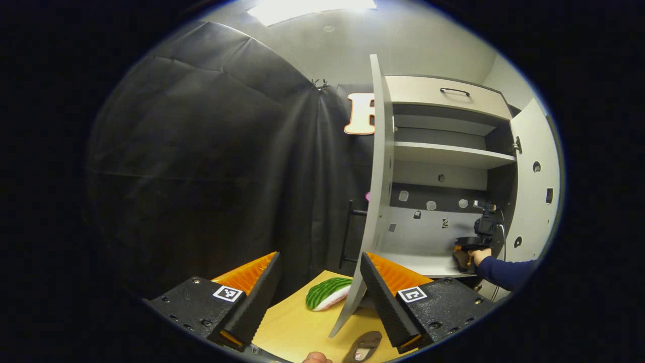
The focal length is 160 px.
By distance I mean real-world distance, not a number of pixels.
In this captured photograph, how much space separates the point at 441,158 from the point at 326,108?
2.467 feet

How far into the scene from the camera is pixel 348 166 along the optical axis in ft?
2.808

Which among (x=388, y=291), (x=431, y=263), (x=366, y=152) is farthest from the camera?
(x=366, y=152)

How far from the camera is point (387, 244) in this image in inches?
24.96

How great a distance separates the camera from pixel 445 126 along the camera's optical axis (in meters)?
0.477

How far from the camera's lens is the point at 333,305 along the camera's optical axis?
624 millimetres

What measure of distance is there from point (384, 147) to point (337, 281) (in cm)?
85.9

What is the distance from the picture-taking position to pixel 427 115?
43.5 cm

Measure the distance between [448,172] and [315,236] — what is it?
828 mm

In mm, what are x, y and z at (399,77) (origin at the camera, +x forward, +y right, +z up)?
(394, 260, 412)

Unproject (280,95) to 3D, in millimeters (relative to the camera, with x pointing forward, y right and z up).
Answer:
(652, -209, 483)

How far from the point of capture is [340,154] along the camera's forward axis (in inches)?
34.41

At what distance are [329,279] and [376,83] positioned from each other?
99.5 cm

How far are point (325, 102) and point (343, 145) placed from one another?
1.240 feet

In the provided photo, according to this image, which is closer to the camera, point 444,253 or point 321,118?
point 444,253

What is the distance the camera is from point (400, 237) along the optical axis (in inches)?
24.03

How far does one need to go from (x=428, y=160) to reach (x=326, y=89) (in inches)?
32.53

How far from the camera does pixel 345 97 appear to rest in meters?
0.865

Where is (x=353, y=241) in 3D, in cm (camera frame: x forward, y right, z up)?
(78.2, 15.3, -34.2)

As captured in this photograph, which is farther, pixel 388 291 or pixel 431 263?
pixel 431 263

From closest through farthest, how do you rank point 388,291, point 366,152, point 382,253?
point 388,291 < point 382,253 < point 366,152

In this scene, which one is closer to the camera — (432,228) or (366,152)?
(432,228)

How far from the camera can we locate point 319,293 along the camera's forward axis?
65.6 centimetres
